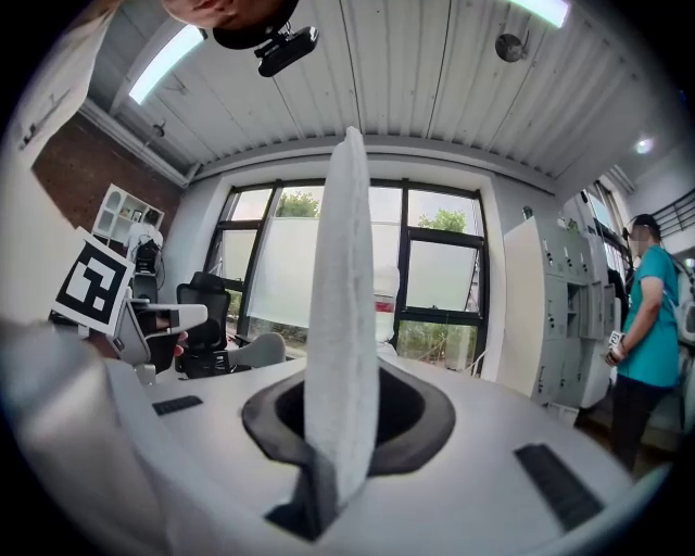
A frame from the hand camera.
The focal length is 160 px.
Of pixel 432,358 and pixel 214,304, the one in front from the camera's view is pixel 214,304.
Between pixel 490,217 and pixel 265,272, the one lying at greater depth is pixel 265,272.
Pixel 290,295 sits 5.8 ft from the camera.
The distance of pixel 437,342 from pixel 265,272 is about 6.9 ft.
